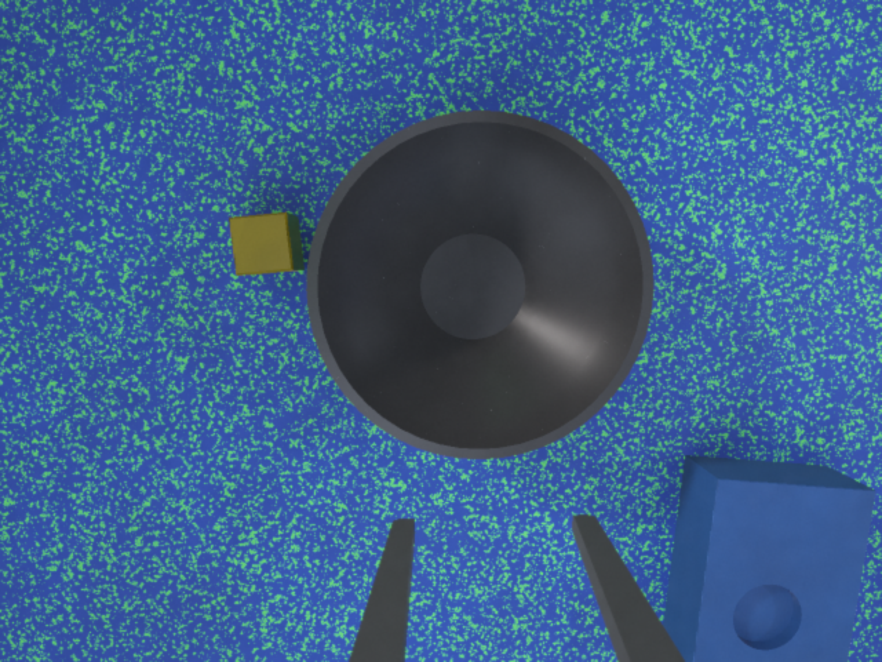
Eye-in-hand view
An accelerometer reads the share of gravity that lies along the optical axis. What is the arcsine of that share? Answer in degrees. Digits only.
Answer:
84
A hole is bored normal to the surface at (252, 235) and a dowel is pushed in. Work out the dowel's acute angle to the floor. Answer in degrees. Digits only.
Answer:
90
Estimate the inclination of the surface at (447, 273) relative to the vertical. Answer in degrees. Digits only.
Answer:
90
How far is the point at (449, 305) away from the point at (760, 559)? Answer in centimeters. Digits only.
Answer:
20.4
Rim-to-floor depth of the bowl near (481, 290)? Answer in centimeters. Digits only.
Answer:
4.7
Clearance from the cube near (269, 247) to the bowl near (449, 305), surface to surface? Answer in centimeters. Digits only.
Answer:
2.3
